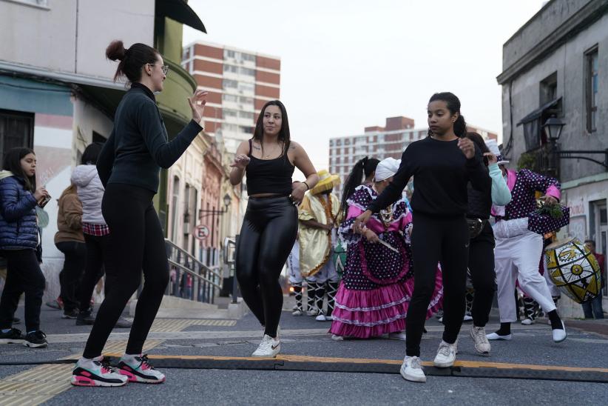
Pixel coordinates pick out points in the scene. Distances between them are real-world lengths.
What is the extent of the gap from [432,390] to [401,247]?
11.7 feet

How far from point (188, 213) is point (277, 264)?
3388cm

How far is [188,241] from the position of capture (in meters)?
39.3

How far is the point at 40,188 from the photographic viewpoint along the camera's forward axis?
20.4 feet

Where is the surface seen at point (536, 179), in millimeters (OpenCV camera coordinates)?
(2247, -225, 7227)

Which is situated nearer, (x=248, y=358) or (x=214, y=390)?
(x=214, y=390)

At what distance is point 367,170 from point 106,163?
4.27m

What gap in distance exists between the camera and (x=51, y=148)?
46.1 ft

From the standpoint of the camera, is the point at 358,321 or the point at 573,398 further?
the point at 358,321

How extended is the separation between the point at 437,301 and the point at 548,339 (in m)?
1.16

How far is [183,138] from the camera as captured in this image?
4121 mm

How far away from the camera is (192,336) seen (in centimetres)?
729

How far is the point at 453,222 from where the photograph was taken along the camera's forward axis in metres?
4.90

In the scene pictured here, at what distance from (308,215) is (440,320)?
7.92 ft

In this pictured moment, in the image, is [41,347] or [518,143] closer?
[41,347]

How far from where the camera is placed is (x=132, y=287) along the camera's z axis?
423cm

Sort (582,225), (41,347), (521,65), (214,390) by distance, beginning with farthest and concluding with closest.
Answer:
(521,65) → (582,225) → (41,347) → (214,390)

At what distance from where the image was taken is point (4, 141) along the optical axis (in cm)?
1372

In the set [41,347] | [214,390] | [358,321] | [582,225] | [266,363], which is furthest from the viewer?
[582,225]

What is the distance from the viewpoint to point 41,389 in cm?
397

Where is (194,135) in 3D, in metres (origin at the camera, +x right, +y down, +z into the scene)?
(-0.61, -0.38, 4.17)

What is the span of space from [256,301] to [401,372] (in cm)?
145

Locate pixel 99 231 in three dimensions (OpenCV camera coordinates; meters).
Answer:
(-2.11, 0.29, 7.72)
